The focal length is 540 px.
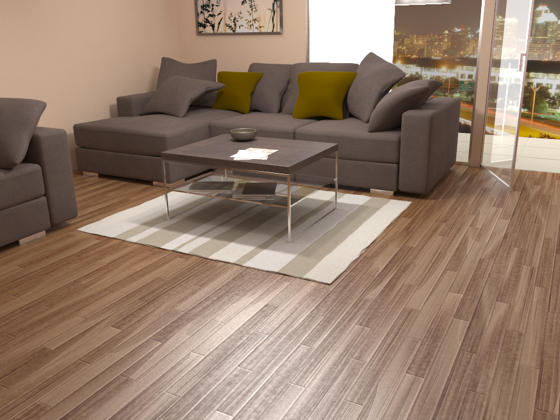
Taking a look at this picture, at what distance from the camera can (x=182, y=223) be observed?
422 cm

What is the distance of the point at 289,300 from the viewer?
300 centimetres

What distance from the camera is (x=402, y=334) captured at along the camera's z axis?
2648 mm

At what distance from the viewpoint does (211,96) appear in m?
6.29

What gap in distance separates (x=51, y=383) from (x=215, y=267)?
129cm

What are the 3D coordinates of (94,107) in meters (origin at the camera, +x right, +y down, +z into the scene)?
(-2.10, -1.16, 6.10)

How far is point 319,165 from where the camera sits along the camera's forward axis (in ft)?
16.6

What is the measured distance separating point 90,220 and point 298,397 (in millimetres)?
2782

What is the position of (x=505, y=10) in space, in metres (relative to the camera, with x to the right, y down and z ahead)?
(2.13, -1.88, 5.01)

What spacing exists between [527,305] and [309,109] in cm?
321

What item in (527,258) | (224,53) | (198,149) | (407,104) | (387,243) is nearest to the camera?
(527,258)

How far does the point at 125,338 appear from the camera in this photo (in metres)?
2.67

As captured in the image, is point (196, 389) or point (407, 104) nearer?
point (196, 389)

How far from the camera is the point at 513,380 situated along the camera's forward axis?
2285 mm

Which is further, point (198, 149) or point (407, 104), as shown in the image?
point (407, 104)

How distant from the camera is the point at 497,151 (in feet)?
17.2

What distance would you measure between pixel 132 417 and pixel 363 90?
155 inches

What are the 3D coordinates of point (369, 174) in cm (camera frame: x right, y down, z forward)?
(81, -32, 485)

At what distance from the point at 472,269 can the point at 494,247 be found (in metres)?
0.42

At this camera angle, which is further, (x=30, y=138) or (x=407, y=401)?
(x=30, y=138)

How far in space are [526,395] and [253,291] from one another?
1.51 meters

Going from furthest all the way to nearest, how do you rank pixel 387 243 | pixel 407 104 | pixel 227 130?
pixel 227 130, pixel 407 104, pixel 387 243

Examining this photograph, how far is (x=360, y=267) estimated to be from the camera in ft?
11.2
